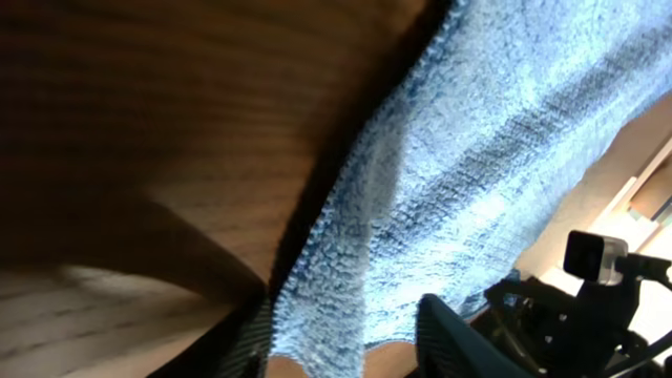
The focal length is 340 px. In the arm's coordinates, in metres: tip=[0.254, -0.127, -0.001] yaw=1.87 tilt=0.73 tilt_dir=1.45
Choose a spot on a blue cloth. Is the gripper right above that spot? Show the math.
Blue cloth: at (538, 72)
Going straight down, the gripper lands at: (325, 298)
Error right in the image ≈ 0.097 m
Error up in the image ≈ 0.040 m
Image right, in the arm's axes = (cos(yaw), sin(yaw)) = (cos(1.87), sin(1.87)) = (-0.295, 0.956)
Image up, in the arm's axes = (-sin(yaw), cos(yaw)) = (-0.956, -0.295)
Move = error right * image right + error up * image up = 0.097 * (-0.295, 0.956) + 0.040 * (-0.956, -0.295) = (-0.067, 0.081) m
Target = tip + move = (0.254, -0.127) + (-0.067, 0.081) = (0.187, -0.046) m
Distance to move = sqrt((-0.067)^2 + 0.081^2) = 0.105 m
Lined up (within 0.02 m)? 0.105 >= 0.02, so no
